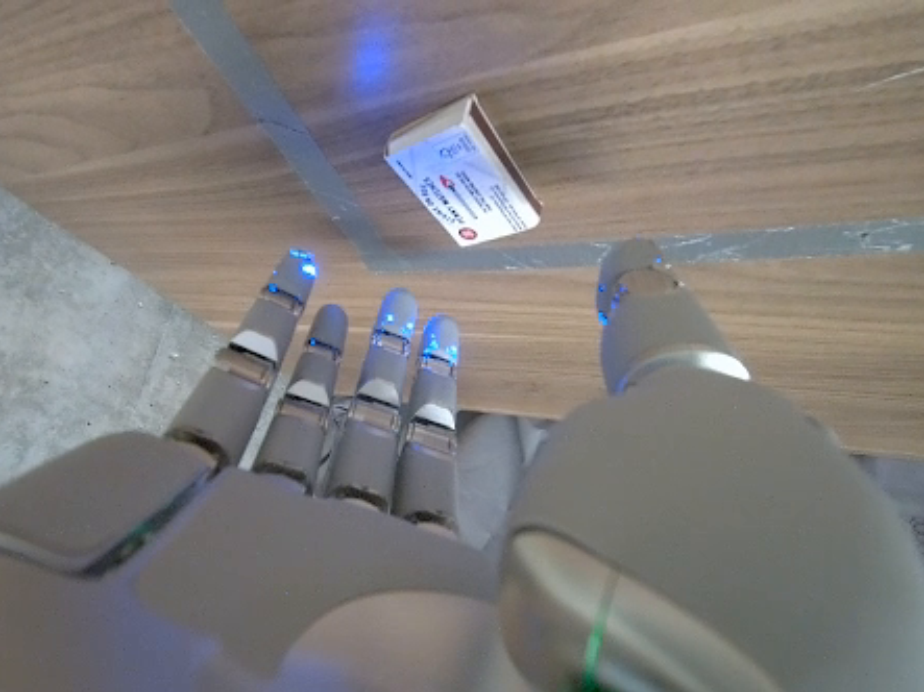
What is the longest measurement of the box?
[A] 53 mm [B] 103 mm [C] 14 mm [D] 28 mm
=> A
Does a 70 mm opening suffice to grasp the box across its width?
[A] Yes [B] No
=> A
